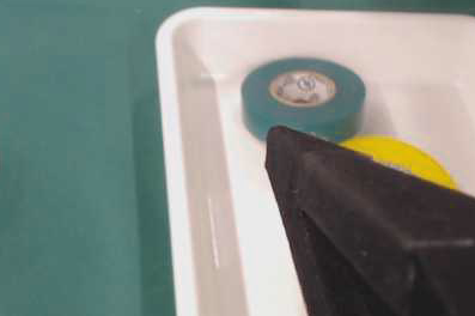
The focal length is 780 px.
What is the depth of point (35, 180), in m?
0.423
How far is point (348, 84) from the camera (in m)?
0.446
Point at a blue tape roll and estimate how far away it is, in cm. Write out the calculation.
Position in the image: (306, 95)
Opposite edges: (242, 98), (364, 100)
Apparent span = sqrt((364 - 242)^2 + (100 - 98)^2) = 122 px
Real span ≈ 6.8 cm
Distance from the camera = focal length * real span / apparent span = 780 * 6.8 / 122 = 43.5 cm
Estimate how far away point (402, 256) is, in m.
0.089
